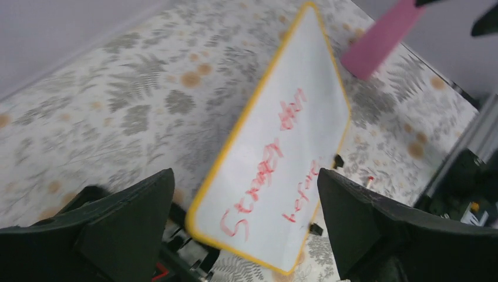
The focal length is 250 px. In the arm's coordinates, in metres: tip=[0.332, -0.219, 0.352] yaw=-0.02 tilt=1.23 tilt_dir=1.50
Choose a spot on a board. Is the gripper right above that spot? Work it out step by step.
Board: pixel (256, 202)
Going straight down, the gripper lands at: (229, 204)
Offset right in the picture: about 0.037 m
Offset up in the picture: about 0.008 m
Picture right, in the arm's axes = (cos(yaw), sin(yaw)) = (cos(-0.02), sin(-0.02)) = (1.000, -0.020)
Picture up, in the arm's axes = (-sin(yaw), cos(yaw)) = (0.020, 1.000)
Move = offset right * picture right + offset up * picture up = 0.037 * (1.000, -0.020) + 0.008 * (0.020, 1.000) = (0.037, 0.007) m
Target = tip + move = (0.332, -0.219) + (0.037, 0.007) = (0.369, -0.212) m
Length of the move = sqrt(0.037^2 + 0.007^2) = 0.038 m
Lined up (within 0.02 m)? 0.038 >= 0.02, so no
